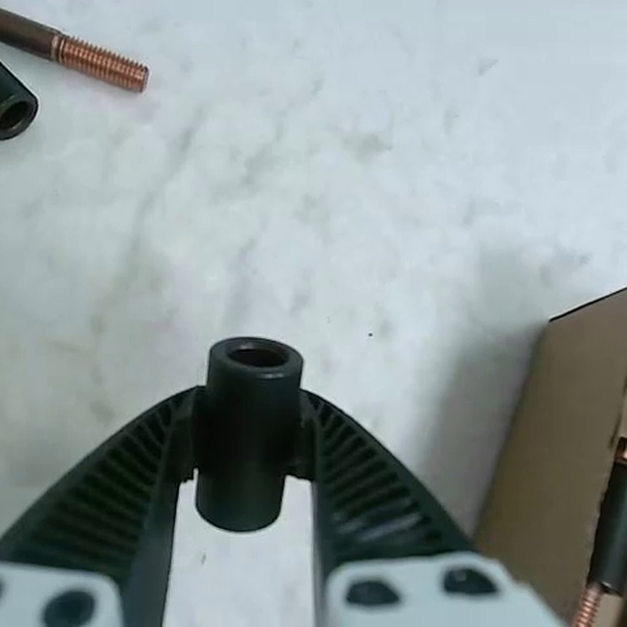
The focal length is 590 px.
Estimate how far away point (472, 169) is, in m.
0.218
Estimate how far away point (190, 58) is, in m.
0.207
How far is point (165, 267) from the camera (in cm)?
18.3
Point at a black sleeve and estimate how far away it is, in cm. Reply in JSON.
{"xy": [250, 431], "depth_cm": 11.8}
